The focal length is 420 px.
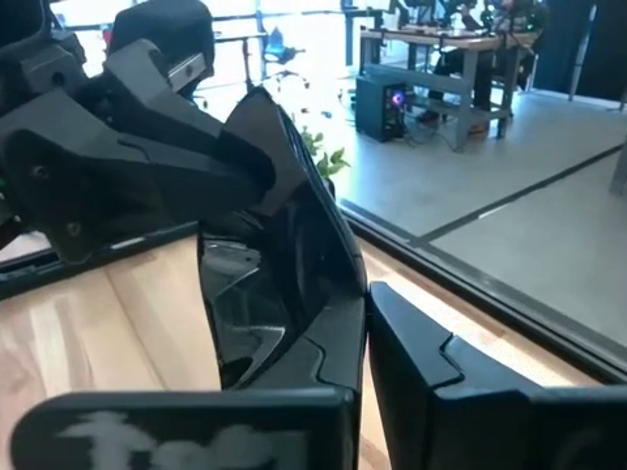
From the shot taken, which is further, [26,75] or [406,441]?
[26,75]

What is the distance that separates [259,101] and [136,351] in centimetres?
43.5

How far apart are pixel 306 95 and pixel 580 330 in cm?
372.2

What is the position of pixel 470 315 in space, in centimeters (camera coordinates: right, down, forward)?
(19.2, 9.8, 51.0)

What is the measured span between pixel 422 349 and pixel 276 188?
8.1 cm

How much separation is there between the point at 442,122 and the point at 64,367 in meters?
3.892

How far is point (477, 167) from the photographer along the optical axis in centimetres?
317.4

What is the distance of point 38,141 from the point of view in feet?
0.450

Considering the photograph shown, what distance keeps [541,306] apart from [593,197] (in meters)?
1.289

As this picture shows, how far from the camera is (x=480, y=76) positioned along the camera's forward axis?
134.01 inches

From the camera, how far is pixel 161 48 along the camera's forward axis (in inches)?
8.03

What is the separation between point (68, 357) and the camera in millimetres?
487

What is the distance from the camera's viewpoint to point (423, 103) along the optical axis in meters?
3.674

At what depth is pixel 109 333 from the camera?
0.518 m

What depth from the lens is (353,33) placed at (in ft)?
14.600

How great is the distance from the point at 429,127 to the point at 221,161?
404.6 cm

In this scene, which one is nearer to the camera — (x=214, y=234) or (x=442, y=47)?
(x=214, y=234)

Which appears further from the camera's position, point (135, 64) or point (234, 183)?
point (135, 64)

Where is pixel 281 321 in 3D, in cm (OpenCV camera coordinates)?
(-1.0, 2.8, 14.0)

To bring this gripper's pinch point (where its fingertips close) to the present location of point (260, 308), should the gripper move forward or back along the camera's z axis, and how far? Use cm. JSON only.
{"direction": "forward", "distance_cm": 3.5}

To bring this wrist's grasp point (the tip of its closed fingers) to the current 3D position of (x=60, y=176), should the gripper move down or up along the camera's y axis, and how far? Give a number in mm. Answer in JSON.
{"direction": "up", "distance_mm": 37}

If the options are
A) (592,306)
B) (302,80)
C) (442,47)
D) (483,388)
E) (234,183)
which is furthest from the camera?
(302,80)

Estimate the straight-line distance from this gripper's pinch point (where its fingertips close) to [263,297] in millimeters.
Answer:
48

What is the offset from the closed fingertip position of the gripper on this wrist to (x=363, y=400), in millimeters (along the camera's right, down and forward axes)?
(34, 144, 306)

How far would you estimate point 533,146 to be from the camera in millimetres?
3504

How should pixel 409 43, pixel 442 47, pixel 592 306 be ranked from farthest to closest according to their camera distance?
pixel 409 43, pixel 442 47, pixel 592 306

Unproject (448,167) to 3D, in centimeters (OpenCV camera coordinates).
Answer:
(103.4, -51.5, 320.1)
